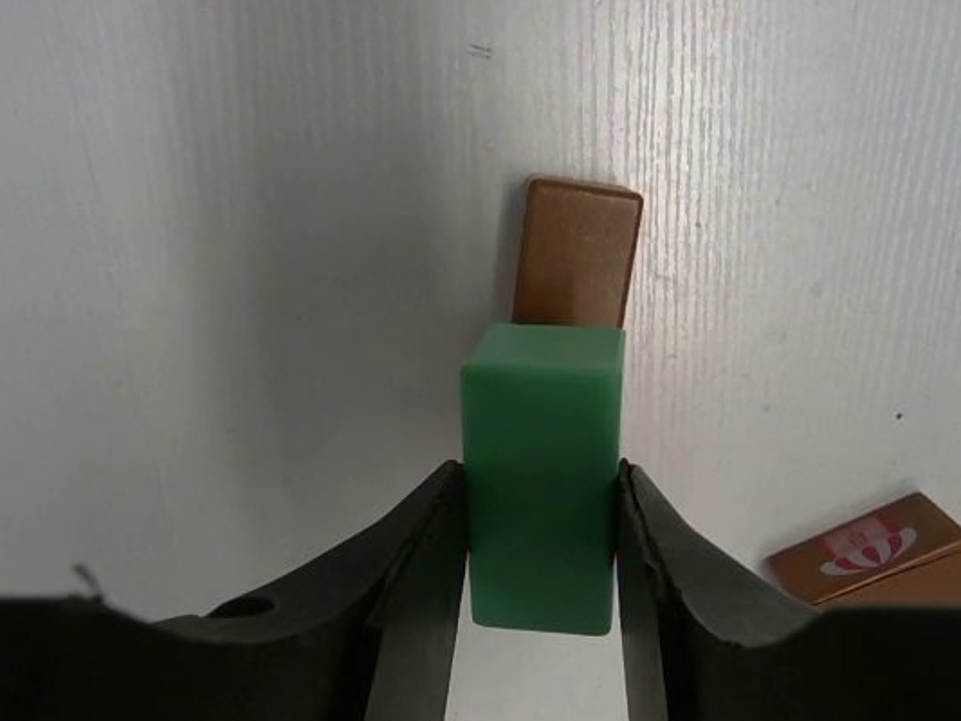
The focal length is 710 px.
> how far to the green block from the fingertips
Use m.
0.015 m
> What lateral offset separates the brown bar from the gripper's fingertips? Use m.
0.007 m to the right
> Suppose you drive the end effector forward by 0.05 m. Would you still come up short of the brown bar? Reply YES or NO.
YES
